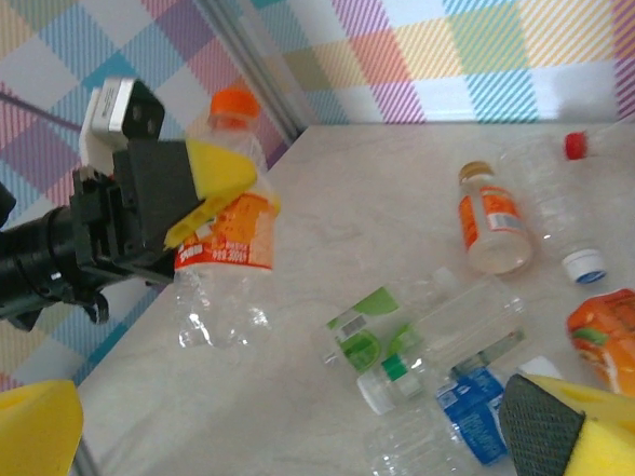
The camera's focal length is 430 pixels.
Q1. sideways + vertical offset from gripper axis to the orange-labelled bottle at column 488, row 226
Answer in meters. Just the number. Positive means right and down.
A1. (0.199, 0.100)

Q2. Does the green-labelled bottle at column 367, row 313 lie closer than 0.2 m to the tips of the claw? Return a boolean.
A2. false

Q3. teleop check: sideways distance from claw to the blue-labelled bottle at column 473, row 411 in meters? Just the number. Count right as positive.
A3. 0.139

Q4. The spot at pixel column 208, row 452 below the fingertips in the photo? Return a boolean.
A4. true

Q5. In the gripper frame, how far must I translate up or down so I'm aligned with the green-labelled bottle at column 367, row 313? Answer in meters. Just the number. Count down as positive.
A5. 0.185

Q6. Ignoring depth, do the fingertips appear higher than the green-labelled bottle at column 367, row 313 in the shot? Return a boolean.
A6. false

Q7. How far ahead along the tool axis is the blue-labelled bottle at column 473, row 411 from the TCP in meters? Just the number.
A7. 0.158

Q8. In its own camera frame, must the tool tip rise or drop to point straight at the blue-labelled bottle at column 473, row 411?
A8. down

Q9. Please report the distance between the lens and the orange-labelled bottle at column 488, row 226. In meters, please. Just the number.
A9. 0.418

